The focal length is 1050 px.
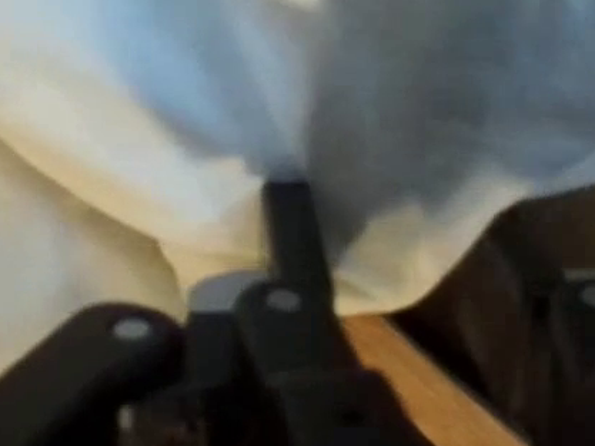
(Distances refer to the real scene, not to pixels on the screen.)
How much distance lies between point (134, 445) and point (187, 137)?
0.046 meters

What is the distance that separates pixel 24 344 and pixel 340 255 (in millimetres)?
61

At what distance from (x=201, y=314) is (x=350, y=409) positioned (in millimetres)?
38

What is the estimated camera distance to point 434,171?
150 millimetres

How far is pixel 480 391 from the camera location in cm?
23.4

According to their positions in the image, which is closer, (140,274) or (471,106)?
(471,106)

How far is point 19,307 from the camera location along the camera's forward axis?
180mm

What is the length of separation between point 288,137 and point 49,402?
0.057 meters

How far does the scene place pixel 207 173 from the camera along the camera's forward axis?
0.150m

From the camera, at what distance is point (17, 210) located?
6.77 inches

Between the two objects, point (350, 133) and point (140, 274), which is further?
point (140, 274)

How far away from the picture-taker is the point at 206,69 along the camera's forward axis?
0.464ft

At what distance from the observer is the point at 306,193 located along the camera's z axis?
16.1 centimetres

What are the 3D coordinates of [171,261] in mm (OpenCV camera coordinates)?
(-21, 6, 177)

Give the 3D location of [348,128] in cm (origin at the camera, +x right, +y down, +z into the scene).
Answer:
(0.7, -1.3, 14.8)

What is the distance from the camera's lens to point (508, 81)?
0.140 m

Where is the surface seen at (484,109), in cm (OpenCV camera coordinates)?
(2.5, -1.6, 14.3)

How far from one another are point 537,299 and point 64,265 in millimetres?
81

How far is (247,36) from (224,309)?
0.120 ft

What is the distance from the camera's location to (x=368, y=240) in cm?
15.8

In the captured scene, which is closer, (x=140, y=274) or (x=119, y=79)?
(x=119, y=79)
